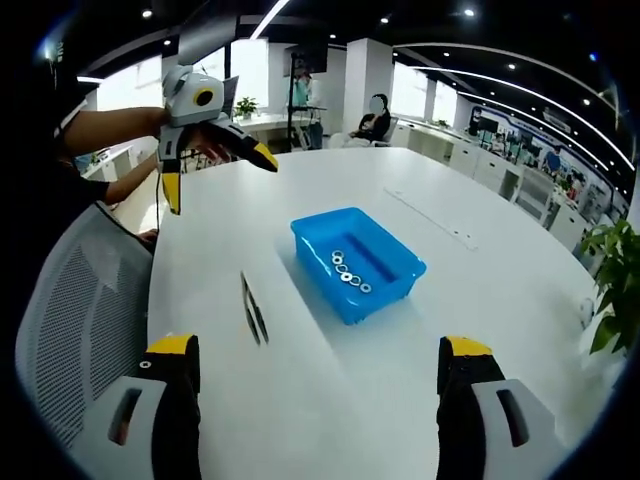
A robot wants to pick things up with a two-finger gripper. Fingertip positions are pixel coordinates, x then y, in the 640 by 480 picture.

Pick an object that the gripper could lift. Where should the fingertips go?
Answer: [[357, 292], [373, 336]]

